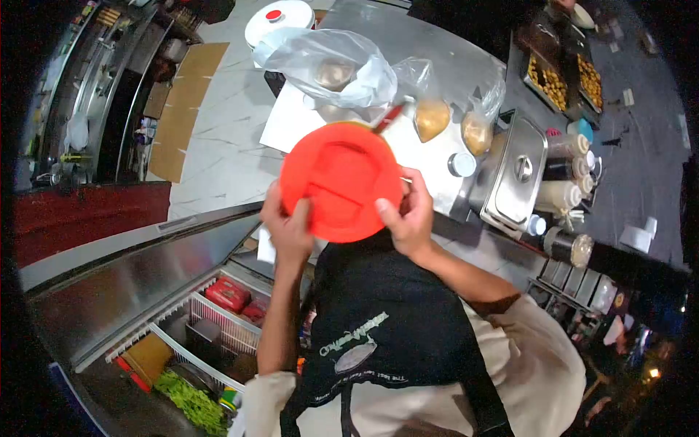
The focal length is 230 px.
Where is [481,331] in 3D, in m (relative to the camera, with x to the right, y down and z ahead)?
(0.126, 0.121, 0.179)

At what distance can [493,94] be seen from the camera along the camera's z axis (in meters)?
0.48

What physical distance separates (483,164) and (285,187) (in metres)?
0.58

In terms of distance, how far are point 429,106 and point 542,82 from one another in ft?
2.03

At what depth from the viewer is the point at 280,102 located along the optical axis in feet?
2.02

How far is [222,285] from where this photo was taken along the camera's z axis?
1.06m

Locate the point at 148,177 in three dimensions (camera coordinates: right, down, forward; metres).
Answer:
(-1.812, -0.311, 1.283)

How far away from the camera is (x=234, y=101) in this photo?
1310mm

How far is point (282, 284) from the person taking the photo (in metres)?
0.32

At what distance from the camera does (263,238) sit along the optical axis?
14.89 inches

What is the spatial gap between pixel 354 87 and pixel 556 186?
61.2cm

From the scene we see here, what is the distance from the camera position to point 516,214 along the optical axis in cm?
49.6

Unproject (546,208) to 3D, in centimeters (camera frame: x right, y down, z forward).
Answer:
(62.9, -1.7, 55.1)

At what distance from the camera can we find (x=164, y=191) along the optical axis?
135.2cm

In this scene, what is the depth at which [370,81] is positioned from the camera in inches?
17.72

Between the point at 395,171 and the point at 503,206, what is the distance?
0.39 meters

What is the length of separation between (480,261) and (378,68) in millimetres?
1647
